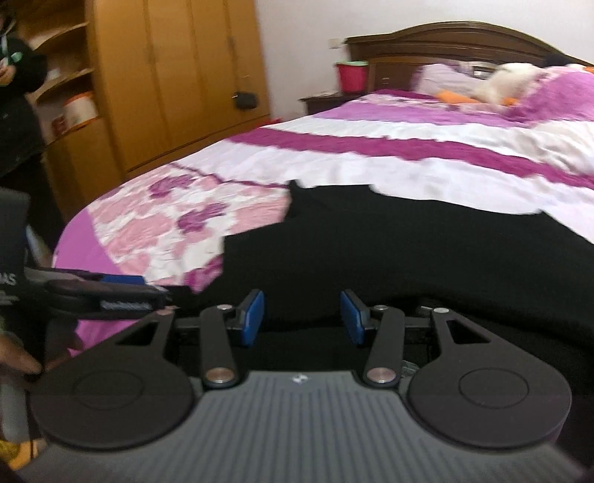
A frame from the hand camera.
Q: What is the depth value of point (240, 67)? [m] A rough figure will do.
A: 2.2
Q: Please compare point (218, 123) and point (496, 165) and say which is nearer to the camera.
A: point (496, 165)
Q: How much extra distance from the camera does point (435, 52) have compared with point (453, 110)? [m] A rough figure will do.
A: 0.4
